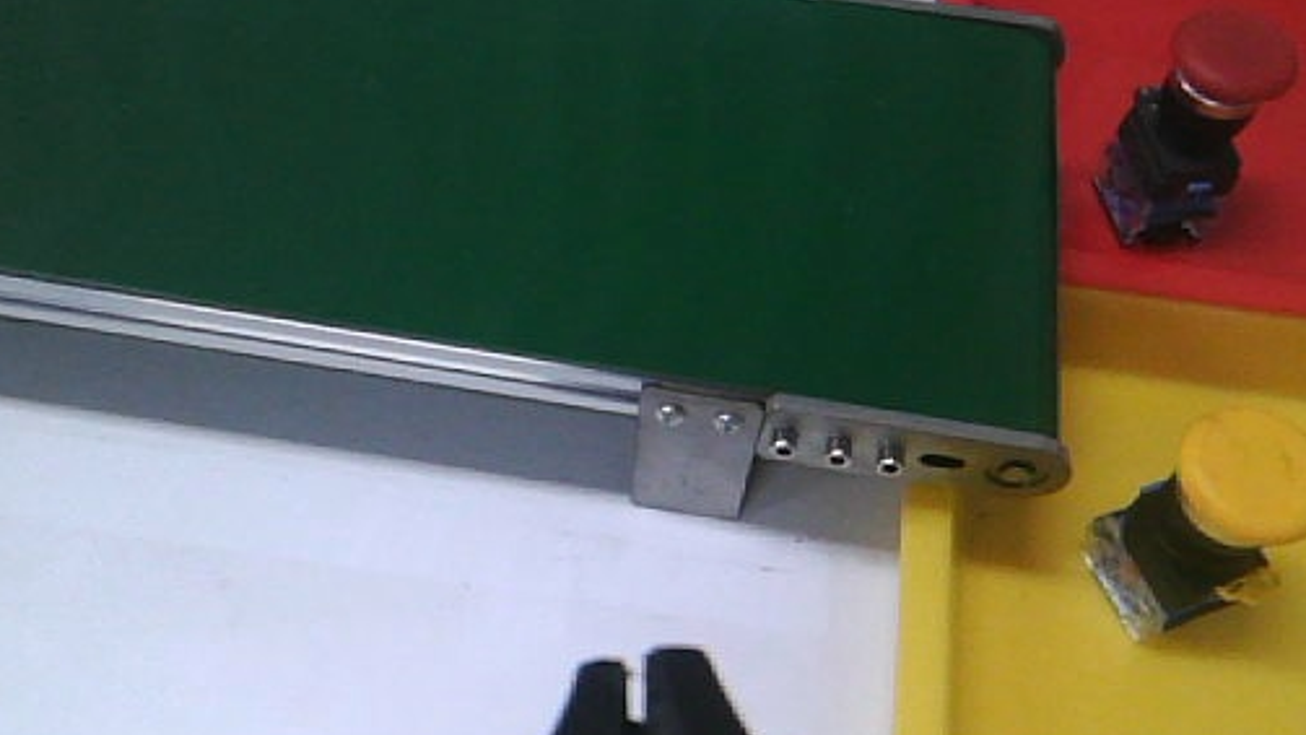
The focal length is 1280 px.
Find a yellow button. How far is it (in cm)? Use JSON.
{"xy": [1255, 481], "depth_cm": 32.4}
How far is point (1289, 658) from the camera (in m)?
0.378
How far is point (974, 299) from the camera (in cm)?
35.4
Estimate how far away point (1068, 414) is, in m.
0.418
